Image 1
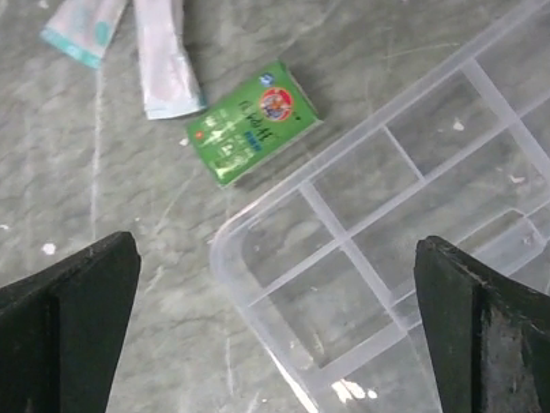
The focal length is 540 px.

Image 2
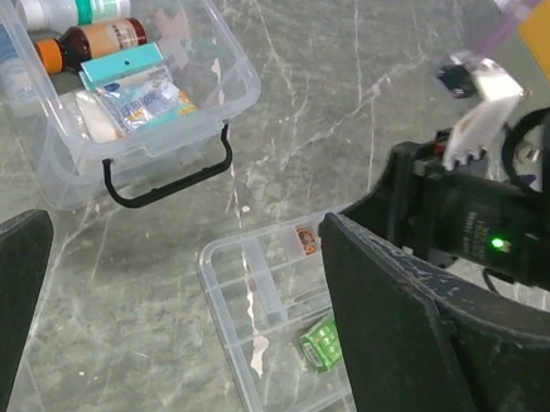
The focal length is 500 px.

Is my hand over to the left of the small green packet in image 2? yes
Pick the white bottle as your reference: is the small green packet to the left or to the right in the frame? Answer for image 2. right
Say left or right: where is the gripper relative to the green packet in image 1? right
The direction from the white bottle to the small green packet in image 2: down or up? down
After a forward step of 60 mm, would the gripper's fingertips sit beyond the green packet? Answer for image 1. no
